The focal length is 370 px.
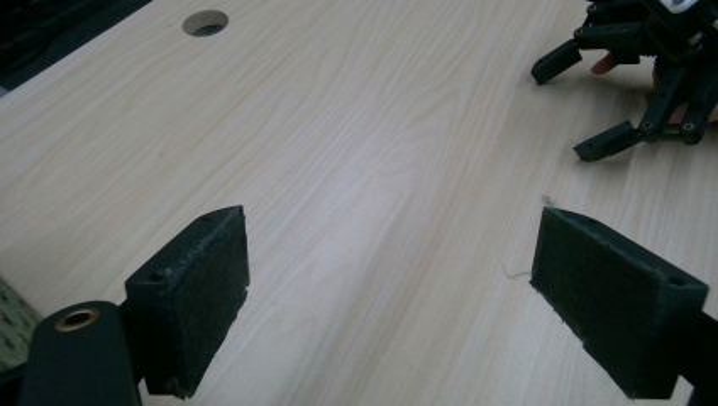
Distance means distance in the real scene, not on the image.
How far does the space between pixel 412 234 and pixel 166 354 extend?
21.2 centimetres

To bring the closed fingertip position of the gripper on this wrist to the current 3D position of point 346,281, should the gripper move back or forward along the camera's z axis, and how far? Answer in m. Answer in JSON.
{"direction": "forward", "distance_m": 0.133}

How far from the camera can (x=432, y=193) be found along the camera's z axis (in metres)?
0.282

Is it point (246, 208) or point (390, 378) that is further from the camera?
point (246, 208)

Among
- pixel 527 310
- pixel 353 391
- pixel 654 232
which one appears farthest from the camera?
pixel 654 232

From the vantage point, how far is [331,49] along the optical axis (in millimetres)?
372

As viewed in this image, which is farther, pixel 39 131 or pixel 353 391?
pixel 39 131

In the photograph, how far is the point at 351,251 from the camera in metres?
0.257

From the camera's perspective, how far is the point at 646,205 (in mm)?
276

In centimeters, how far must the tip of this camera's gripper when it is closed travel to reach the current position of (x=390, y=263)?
14.4

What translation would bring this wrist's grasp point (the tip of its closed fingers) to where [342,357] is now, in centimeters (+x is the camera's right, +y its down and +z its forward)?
(-1.9, 8.6, 10.8)

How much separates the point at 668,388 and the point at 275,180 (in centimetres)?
25.9

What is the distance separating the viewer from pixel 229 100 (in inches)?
13.19

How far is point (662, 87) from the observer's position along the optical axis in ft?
0.847

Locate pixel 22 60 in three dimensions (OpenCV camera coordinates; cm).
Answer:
(-128.6, -54.8, 139.8)

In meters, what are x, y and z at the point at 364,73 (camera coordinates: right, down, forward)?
(0.005, -0.125, 0.353)

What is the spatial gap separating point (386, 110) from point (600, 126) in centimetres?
18.6

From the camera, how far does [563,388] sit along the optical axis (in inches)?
8.38

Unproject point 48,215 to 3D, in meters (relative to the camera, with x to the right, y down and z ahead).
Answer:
(-0.235, 0.009, 0.275)

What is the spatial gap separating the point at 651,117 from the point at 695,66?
0.046 meters

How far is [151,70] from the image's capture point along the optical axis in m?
0.359

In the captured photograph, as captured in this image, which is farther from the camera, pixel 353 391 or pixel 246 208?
pixel 246 208

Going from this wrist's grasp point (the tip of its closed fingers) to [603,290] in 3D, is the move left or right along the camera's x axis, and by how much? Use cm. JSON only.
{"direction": "right", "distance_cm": 4.0}

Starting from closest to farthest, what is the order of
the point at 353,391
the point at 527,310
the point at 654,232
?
the point at 353,391
the point at 527,310
the point at 654,232

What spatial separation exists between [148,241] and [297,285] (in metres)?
0.115

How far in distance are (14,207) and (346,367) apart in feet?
0.917

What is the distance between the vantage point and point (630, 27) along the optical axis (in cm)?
28.5
